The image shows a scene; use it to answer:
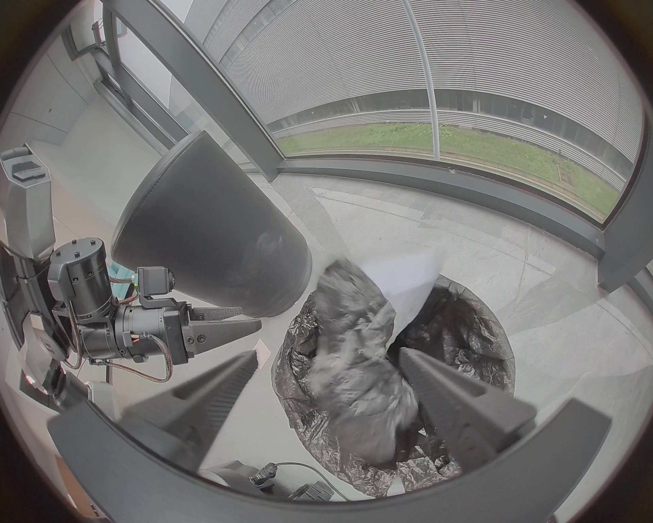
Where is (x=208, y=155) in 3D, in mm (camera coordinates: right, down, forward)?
(-194, -176, 230)

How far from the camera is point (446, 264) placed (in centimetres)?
37.4

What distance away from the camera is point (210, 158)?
9.28 inches

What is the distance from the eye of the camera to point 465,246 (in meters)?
0.368

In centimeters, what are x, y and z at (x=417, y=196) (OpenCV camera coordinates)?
(28.6, -20.7, 49.4)

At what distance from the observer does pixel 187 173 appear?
0.673 feet

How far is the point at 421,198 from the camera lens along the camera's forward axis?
48.5 cm

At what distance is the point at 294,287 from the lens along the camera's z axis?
1.530 feet

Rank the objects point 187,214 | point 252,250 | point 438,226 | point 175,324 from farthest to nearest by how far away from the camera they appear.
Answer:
point 438,226
point 252,250
point 187,214
point 175,324

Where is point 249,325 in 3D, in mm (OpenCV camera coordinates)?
(-77, 63, 164)

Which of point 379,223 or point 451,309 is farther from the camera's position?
point 379,223

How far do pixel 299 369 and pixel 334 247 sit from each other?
0.409m

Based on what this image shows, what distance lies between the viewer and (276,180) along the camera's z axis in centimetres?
96.8

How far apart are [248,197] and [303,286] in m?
0.280

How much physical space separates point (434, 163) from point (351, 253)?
39.6cm

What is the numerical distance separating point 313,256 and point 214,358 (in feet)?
1.806

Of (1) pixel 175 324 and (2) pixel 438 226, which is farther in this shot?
(2) pixel 438 226

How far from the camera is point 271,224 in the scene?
1.223ft

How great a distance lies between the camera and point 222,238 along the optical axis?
27.7 centimetres

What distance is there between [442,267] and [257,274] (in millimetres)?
421

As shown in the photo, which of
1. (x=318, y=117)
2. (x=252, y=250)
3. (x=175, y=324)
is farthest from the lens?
(x=318, y=117)

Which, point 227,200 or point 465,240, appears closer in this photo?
point 227,200

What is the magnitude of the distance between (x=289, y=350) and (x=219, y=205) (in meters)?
0.247
